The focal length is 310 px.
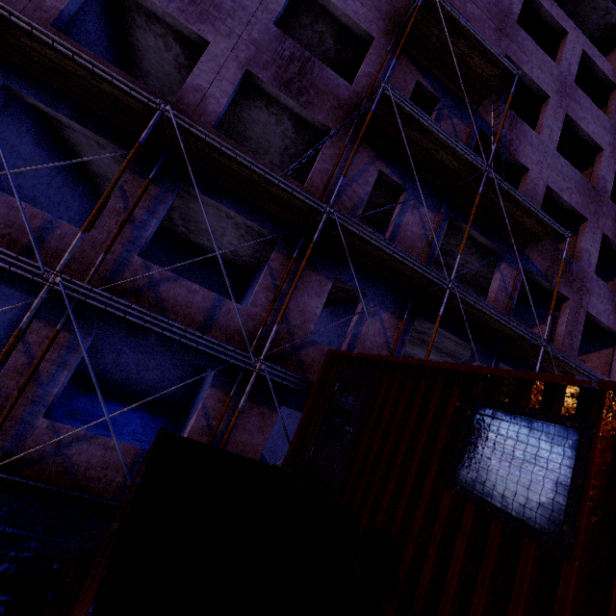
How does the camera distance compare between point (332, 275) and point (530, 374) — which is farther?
point (332, 275)

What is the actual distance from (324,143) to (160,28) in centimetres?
626

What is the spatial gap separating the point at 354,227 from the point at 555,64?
1476cm

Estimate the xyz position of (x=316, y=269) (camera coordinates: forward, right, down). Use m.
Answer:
(9.02, 0.24, -1.11)

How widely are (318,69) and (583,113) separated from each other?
44.2 ft

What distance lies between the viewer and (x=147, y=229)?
7.56 m

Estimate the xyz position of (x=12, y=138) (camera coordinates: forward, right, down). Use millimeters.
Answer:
(8203, -7857, -4525)

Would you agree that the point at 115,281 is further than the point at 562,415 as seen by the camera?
Yes

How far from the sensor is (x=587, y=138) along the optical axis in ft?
47.6

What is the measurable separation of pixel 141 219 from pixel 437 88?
1124 centimetres

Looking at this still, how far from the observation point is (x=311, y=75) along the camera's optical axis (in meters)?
9.48

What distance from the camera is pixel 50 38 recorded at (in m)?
5.80

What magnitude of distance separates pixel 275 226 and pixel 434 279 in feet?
15.1

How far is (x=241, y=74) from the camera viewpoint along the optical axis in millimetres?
8703

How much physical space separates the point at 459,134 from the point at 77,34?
12456mm

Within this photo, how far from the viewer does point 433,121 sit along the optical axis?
875 cm

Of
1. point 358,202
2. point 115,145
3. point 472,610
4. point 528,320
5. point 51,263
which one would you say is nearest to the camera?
point 472,610

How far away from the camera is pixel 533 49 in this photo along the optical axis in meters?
13.4

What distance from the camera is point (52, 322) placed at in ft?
22.2

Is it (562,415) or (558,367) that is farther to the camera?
(558,367)

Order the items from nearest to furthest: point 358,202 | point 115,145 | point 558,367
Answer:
point 115,145, point 358,202, point 558,367

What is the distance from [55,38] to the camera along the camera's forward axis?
5691 mm

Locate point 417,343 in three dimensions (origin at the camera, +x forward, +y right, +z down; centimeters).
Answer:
(1531, 543, 175)
